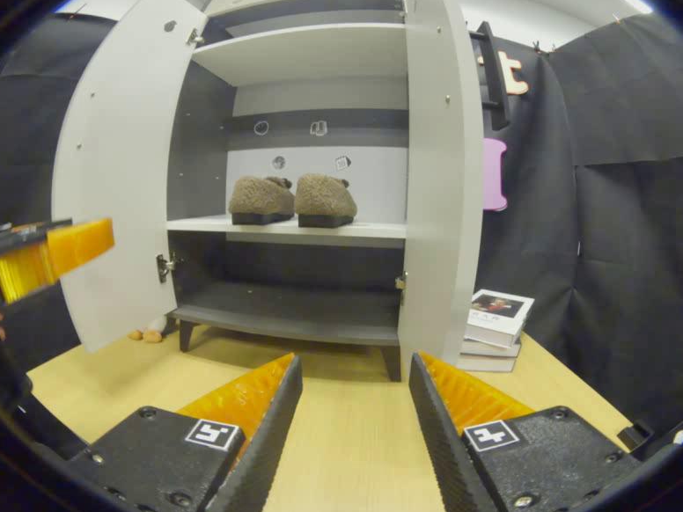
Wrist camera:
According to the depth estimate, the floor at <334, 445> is 30.7 centimetres from the camera.
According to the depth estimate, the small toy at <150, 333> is 52.3 centimetres from the camera.
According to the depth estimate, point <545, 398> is 34.6 centimetres from the camera.
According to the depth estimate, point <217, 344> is 56.8 centimetres from the camera.
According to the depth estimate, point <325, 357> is 55.0 centimetres from the camera.
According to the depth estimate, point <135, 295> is 38.8 centimetres from the camera.
